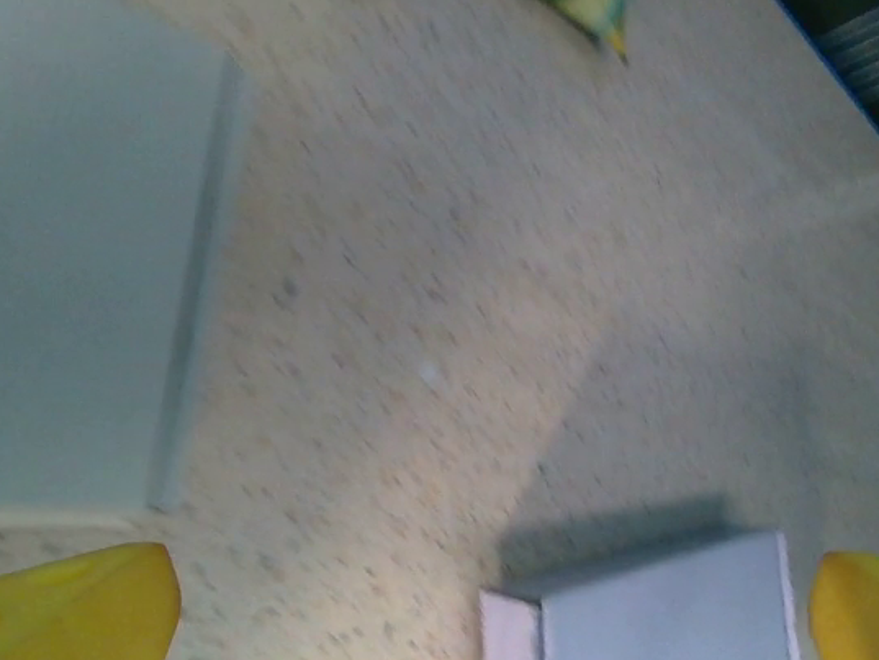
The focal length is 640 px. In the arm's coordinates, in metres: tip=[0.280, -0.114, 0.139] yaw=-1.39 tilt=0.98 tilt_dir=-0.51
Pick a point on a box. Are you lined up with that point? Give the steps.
Box: pixel (663, 646)
Spot straight below the gripper: (190, 534)
Offset right in the picture: about 0.190 m
Offset up in the picture: about -0.052 m
Picture right, in the arm's axes = (cos(yaw), sin(yaw)) = (cos(-1.39), sin(-1.39)) = (0.180, -0.984)
Picture up, in the arm's axes = (-sin(yaw), cos(yaw)) = (0.984, 0.180)
Move = offset right * picture right + offset up * picture up = 0.190 * (0.180, -0.984) + (-0.052) * (0.984, 0.180) = (-0.017, -0.196) m
Target = tip + move = (0.280, -0.114) + (-0.017, -0.196) = (0.263, -0.310) m
Length of the move = sqrt((-0.017)^2 + (-0.196)^2) = 0.197 m
Lined up (within 0.02 m)? 0.197 >= 0.02, so no
